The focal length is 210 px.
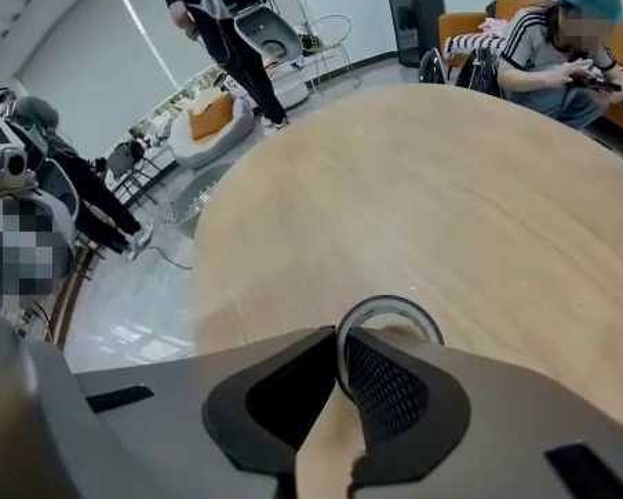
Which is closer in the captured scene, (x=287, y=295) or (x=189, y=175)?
(x=287, y=295)

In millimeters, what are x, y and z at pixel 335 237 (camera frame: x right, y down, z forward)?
(21, -10, 181)

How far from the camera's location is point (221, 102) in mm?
1758

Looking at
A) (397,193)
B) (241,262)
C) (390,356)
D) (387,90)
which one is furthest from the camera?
(387,90)

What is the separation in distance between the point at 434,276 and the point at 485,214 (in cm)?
7.0

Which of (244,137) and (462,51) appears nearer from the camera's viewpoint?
(462,51)

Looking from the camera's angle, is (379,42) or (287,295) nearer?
(287,295)

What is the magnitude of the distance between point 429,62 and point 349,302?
39.14 inches

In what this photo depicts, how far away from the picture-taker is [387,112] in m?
0.267

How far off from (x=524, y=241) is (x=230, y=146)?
2166mm

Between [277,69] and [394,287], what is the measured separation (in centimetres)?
269.9

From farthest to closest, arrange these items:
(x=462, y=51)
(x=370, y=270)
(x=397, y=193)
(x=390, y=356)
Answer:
1. (x=462, y=51)
2. (x=397, y=193)
3. (x=370, y=270)
4. (x=390, y=356)

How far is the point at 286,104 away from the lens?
1833mm

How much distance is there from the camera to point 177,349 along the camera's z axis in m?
0.850

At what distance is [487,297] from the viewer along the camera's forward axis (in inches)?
4.07

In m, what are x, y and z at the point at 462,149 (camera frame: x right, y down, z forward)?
(0.159, -0.105, 0.170)

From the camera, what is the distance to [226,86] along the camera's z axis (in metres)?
1.918

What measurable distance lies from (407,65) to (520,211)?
2538mm

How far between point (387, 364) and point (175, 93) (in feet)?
10.310

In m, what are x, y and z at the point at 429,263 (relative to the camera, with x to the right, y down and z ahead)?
(0.082, 0.012, 0.132)

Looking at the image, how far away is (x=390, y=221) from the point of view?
16.5 cm

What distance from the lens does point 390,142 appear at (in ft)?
0.731

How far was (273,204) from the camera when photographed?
24.5 cm
